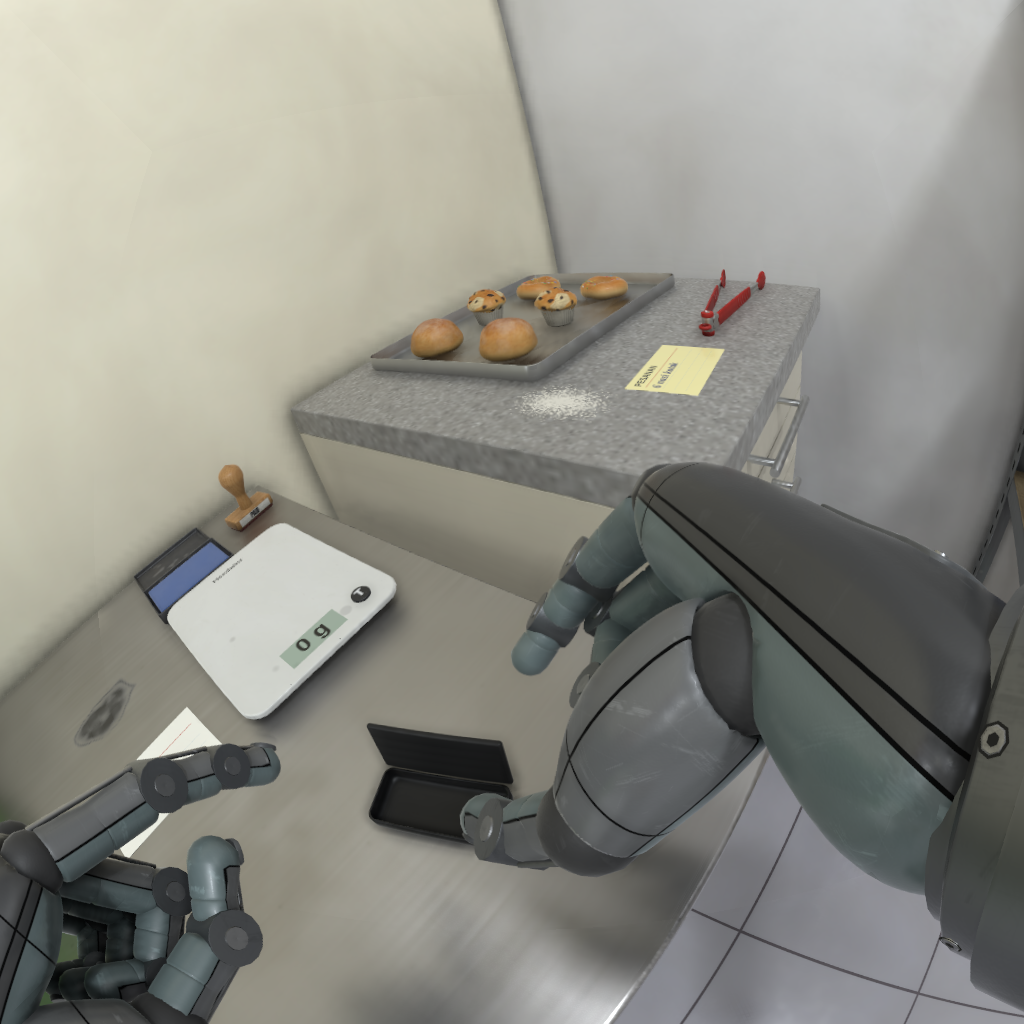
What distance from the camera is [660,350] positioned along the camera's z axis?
57.8 centimetres

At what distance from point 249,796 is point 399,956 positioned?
159 millimetres

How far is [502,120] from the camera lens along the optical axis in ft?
2.821

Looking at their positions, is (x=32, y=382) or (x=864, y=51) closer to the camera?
(x=32, y=382)

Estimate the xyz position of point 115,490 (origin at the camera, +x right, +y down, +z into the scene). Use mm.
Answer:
(-484, -26, 525)

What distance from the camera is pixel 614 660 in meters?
0.095

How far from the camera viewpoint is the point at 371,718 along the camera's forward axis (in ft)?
1.131

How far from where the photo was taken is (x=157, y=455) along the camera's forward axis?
22.14 inches

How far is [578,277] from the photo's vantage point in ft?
2.971

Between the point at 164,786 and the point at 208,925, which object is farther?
the point at 164,786

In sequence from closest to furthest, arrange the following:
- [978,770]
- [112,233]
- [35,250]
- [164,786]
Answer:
[978,770] → [164,786] → [35,250] → [112,233]

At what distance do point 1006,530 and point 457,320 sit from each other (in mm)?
1160

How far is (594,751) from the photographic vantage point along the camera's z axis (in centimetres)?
9.0

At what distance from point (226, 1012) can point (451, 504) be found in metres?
0.507

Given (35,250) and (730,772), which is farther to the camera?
(35,250)

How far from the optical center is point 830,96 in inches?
22.12

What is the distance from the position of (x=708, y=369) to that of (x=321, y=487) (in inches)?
22.52

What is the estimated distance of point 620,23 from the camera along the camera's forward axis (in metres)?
0.667

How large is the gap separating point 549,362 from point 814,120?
660 mm

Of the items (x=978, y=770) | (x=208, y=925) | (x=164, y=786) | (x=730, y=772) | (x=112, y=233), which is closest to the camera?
(x=978, y=770)

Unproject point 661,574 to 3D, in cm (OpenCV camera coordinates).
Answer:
(3.5, 1.4, 11.9)

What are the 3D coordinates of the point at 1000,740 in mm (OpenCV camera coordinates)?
(51, 24, 35)

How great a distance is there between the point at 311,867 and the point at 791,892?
94.3cm
